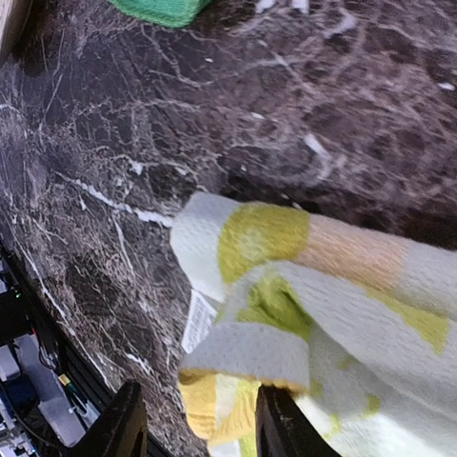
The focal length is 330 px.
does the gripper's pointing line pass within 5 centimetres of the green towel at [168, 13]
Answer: no
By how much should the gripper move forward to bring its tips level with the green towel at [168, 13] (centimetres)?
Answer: 8
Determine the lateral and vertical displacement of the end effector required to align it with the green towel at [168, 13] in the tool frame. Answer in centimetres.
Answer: left: 1 / up: 12
